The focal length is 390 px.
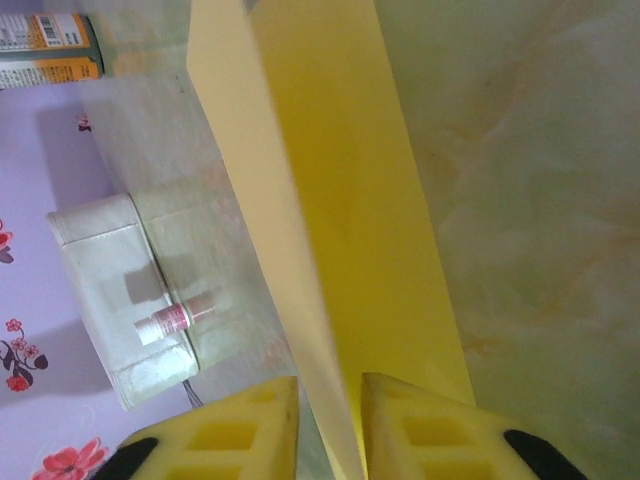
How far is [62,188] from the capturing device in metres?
0.66

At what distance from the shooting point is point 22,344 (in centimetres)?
62.2

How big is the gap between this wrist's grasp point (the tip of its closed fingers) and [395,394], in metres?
0.02

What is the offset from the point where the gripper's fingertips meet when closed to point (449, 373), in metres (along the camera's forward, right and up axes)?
(0.002, 0.029, 0.004)

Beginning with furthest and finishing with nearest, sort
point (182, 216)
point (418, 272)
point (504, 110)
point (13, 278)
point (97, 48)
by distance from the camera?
point (13, 278)
point (97, 48)
point (182, 216)
point (418, 272)
point (504, 110)

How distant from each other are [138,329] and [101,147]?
313 millimetres

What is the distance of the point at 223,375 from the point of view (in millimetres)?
364

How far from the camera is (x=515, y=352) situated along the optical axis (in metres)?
0.08

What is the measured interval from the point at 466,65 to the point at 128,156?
395 millimetres

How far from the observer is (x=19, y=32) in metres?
0.30

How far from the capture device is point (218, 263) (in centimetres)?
24.4

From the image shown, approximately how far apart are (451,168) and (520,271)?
0.02 m

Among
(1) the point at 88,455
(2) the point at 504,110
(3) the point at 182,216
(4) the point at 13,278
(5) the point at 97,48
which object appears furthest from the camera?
(1) the point at 88,455

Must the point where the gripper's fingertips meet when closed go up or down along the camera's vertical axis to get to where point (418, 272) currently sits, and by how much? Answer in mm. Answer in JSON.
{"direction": "up", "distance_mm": 29}

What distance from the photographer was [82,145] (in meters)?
0.67

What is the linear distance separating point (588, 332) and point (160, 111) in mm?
245

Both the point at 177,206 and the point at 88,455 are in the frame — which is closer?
the point at 177,206

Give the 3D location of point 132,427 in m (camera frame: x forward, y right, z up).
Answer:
(0.698, -0.345, -0.338)

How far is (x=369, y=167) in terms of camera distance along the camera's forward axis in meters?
0.09

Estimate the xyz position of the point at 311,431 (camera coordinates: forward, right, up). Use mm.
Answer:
(205, -6, -101)

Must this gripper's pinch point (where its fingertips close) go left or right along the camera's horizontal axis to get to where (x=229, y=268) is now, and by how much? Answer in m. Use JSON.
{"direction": "left", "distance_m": 0.056}

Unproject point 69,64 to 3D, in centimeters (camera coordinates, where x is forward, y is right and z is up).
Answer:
(32.2, -21.2, 14.7)

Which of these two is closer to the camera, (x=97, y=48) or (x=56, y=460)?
(x=97, y=48)

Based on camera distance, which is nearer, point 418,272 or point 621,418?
point 621,418

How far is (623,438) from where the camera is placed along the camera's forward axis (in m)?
0.07

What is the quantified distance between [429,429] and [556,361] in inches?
1.06
